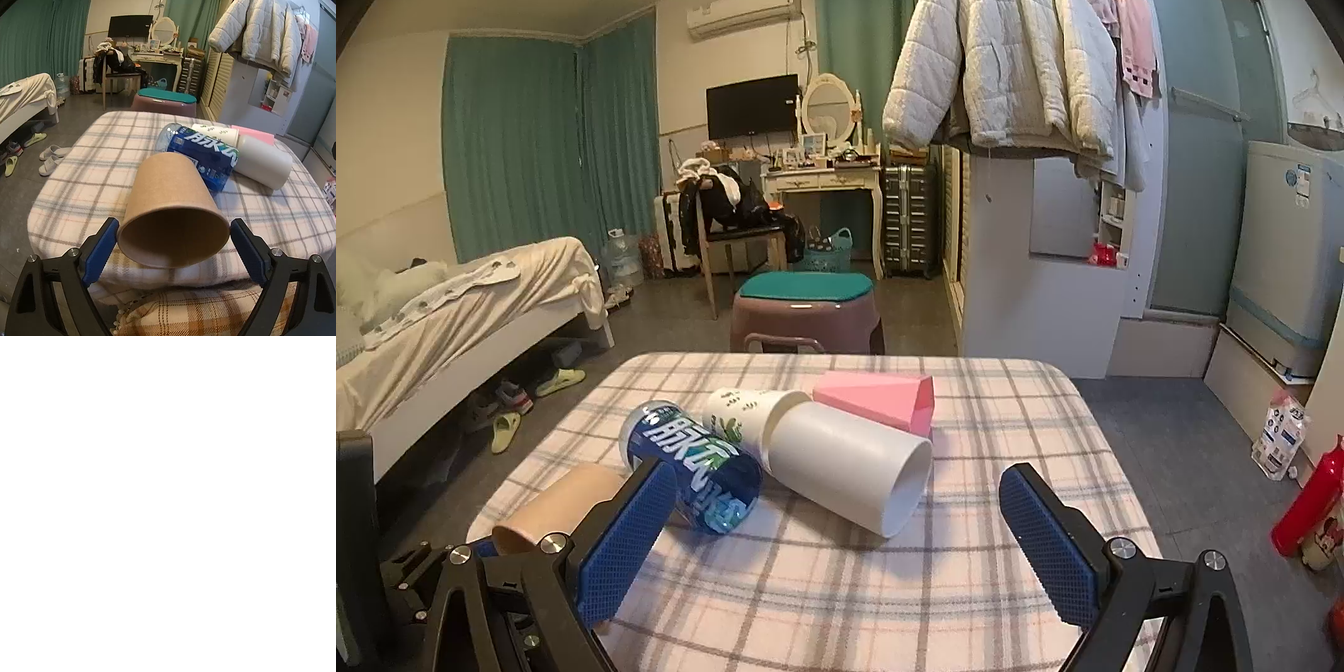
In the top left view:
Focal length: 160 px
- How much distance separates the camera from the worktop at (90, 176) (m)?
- It's about 0.220 m away.
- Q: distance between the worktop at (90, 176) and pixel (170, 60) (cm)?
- roughly 225.6 cm
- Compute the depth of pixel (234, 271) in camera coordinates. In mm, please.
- I'd say 136 mm.
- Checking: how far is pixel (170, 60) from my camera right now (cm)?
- 187.7 cm from the camera.
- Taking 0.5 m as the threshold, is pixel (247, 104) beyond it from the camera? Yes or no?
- yes
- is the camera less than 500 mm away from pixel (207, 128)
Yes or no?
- yes
